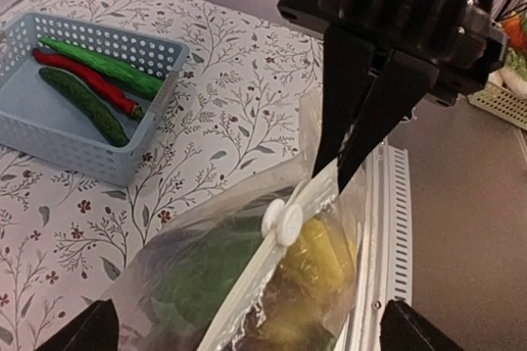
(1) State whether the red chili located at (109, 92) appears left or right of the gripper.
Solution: left
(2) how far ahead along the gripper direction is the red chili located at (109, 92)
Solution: 39.1cm
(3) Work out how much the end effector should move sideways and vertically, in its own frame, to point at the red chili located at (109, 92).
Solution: left by 19.8cm and down by 4.3cm
